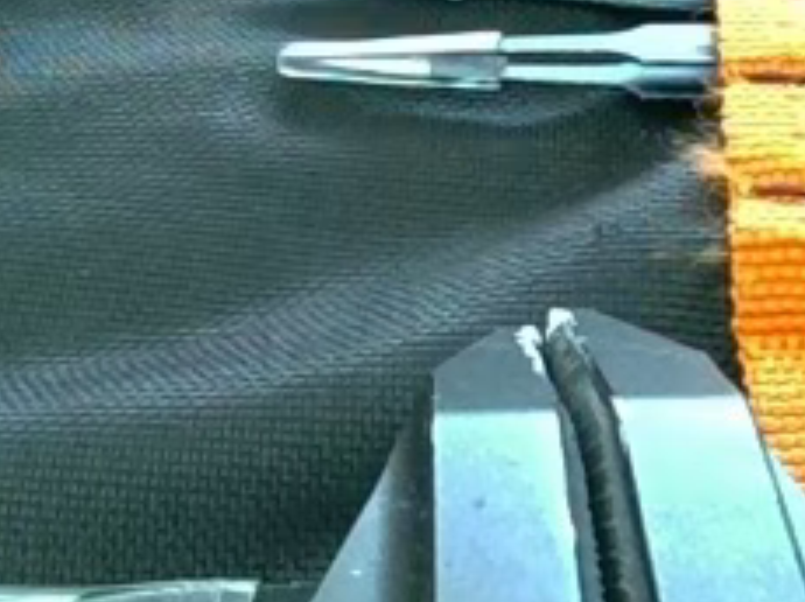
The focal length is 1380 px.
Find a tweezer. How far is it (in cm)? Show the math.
Location: (663, 61)
Endpoints: (278, 61), (715, 61)
Size in the image = 715 - 278 = 437 px
True size ~ 4.6 cm
Distance from the camera = focal length * true size / size in the image = 1380 * 4.6 / 437 = 14.5 cm
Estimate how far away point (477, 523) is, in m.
0.072
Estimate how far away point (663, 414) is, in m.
0.082
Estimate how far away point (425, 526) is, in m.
0.074
